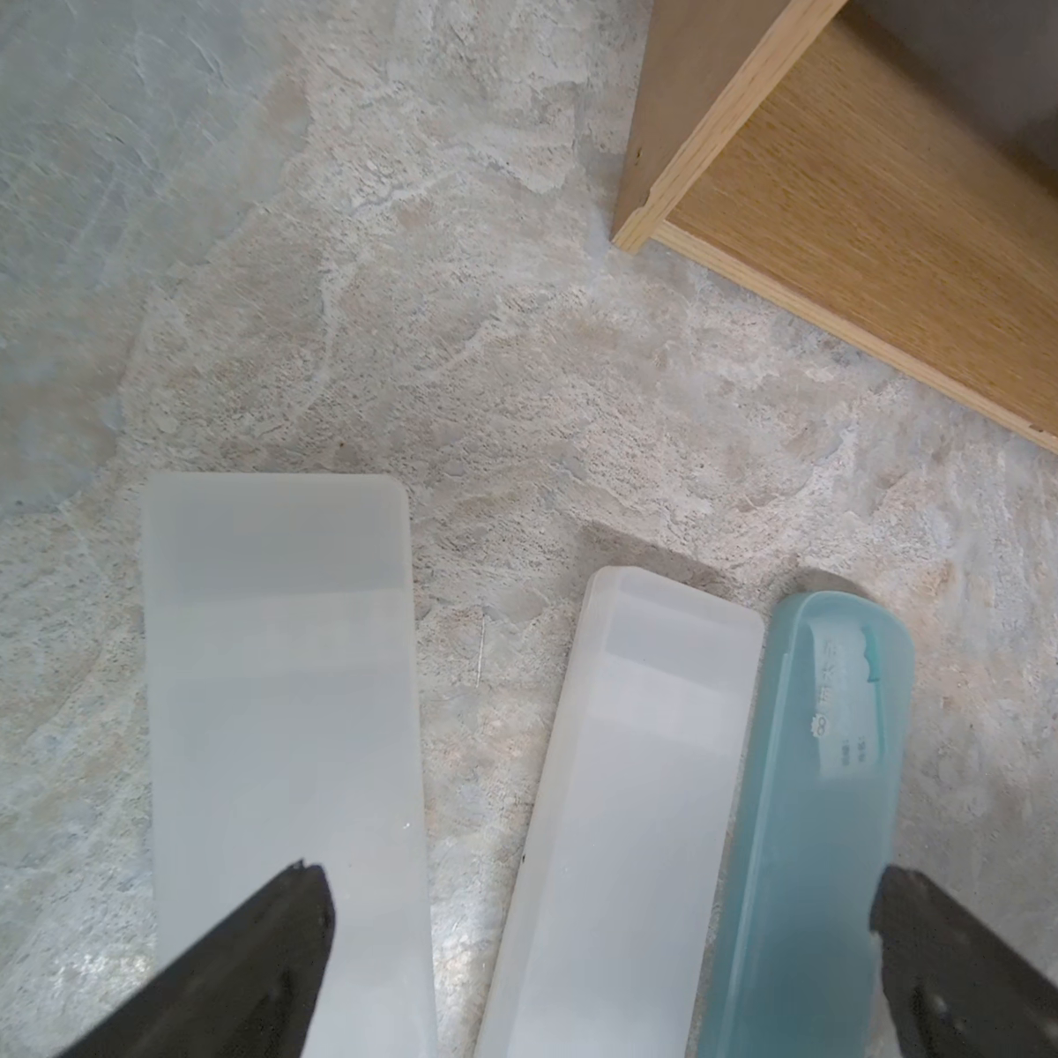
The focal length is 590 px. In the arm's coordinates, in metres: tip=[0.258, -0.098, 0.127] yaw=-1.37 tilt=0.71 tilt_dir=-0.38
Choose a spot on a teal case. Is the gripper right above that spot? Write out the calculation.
Teal case: at (795, 967)
Going straight down, the gripper lands at: (456, 746)
Error right in the picture ~ 0.134 m
Error up in the picture ~ -0.089 m
Picture right, in the arm's axes = (cos(yaw), sin(yaw)) = (cos(-1.37), sin(-1.37)) = (0.199, -0.980)
Picture up, in the arm's axes = (-sin(yaw), cos(yaw)) = (0.980, 0.199)
Move = error right * picture right + error up * picture up = 0.134 * (0.199, -0.980) + (-0.089) * (0.980, 0.199) = (-0.061, -0.149) m
Goal = tip + move = (0.258, -0.098) + (-0.061, -0.149) = (0.197, -0.247) m
Length of the move = sqrt((-0.061)**2 + (-0.149)**2) = 0.161 m
Lined up (within 0.02 m)? 0.161 >= 0.02, so no
